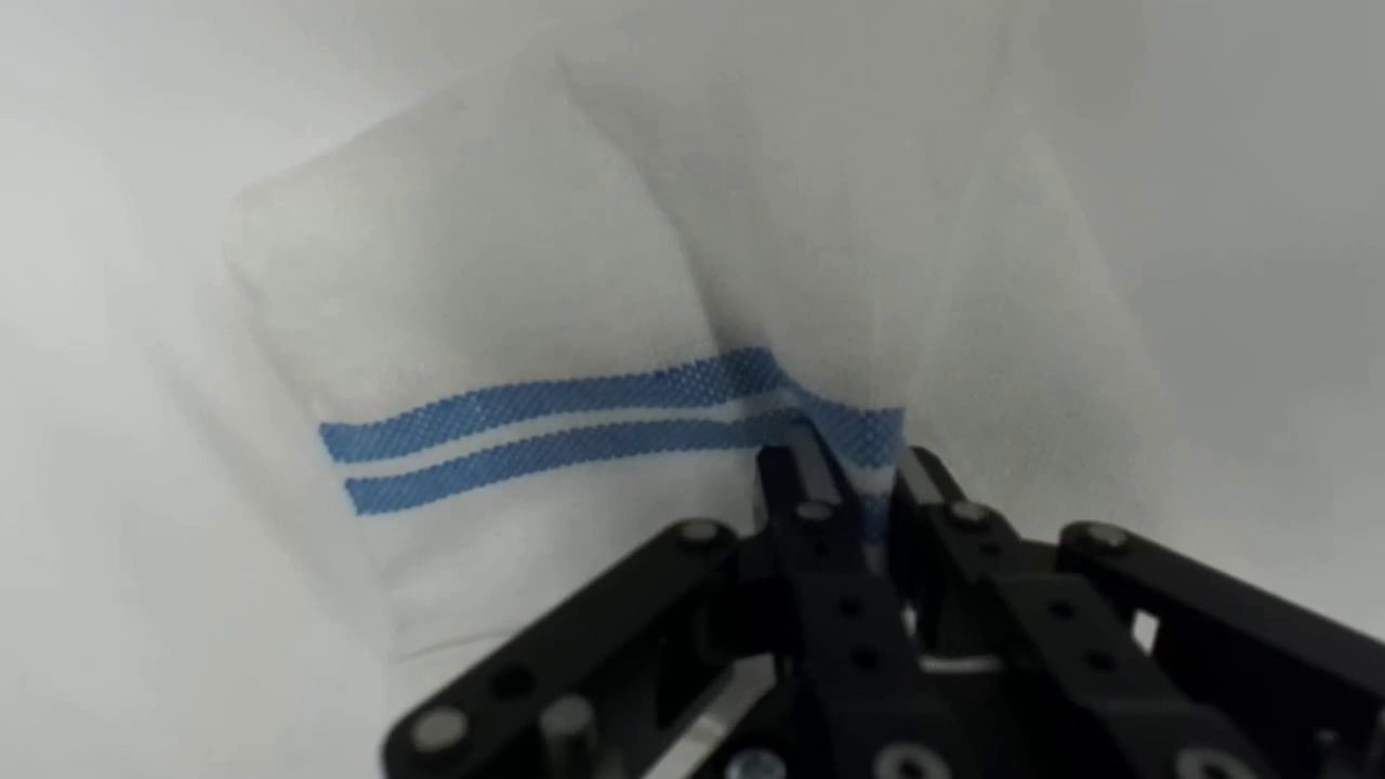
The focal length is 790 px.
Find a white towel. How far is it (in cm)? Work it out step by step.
Location: (719, 225)
Edge pixels: (308, 411), (1082, 222)
Size in pixels = √((1082 − 308)² + (411 − 222)²) = 797 px
True size ≈ 17.9 cm
Depth = focal length × true size / size in pixels = 790 × 17.9 / 797 = 17.7 cm
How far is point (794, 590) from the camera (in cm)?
10.3
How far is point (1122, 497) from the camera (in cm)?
18.4
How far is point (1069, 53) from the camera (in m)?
0.162
